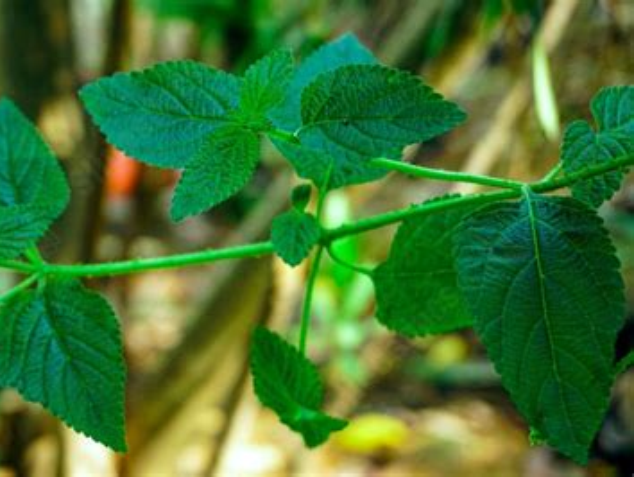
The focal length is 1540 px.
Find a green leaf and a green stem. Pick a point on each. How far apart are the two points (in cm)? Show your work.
Green leaf: at (545, 311), depth ≈ 38.9 cm
Green stem: at (162, 260), depth ≈ 42.3 cm
Offset across the image ≈ 9.8 cm
Depth offset = 42.3 - 38.9 = 3.4 cm
Straight-line distance = √(offset across the image² + depth offset²) = √(9.8² + 3.4²) = 10.4 cm
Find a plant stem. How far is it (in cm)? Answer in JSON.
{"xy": [445, 174], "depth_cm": 39.4}
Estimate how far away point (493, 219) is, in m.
0.393
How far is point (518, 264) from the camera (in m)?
0.391
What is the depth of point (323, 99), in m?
0.398
